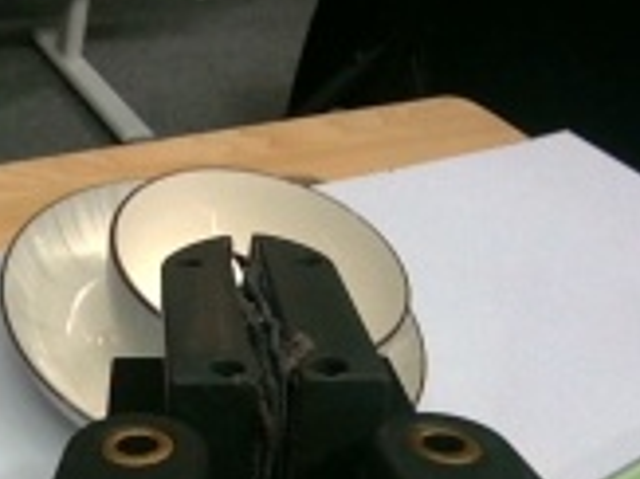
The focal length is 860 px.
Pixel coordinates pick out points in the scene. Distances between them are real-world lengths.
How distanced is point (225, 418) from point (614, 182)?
2.008 feet

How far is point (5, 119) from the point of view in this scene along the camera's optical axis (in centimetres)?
166.2

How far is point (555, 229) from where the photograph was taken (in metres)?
0.568

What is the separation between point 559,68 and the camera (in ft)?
4.100

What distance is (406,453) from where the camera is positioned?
0.243 ft

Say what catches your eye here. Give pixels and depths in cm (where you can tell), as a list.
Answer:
- saucer [64,300]: 35.8 cm
- bowl [253,229]

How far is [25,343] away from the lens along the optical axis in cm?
30.7

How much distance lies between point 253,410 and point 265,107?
76.99 inches

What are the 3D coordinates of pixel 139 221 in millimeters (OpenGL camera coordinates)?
(-71, 7, -328)

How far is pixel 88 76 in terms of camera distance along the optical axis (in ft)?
5.969

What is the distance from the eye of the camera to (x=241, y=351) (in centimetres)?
8.7

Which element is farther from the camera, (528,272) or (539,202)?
(539,202)

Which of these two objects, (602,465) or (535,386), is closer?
(602,465)

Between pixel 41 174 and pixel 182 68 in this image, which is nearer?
pixel 41 174

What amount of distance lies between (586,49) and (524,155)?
622 millimetres

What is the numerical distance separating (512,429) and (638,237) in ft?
0.785

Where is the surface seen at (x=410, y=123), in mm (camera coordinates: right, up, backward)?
(65, 88, -679)

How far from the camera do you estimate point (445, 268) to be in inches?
19.35
